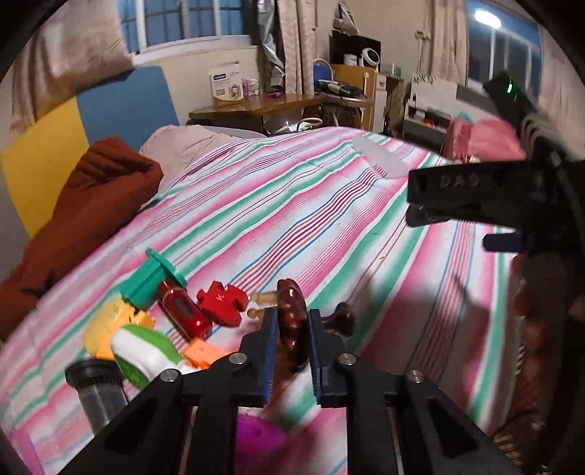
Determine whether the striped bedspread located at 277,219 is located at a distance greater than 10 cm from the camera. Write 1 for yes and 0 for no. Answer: 1
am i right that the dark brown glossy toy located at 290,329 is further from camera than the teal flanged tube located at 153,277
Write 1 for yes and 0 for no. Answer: 0
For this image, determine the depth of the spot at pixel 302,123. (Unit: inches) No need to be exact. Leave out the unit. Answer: 36
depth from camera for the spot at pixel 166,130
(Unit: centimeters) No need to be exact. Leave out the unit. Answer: 64
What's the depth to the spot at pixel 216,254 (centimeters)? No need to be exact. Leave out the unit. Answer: 25
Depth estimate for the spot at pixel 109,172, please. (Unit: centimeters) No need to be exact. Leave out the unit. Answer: 31
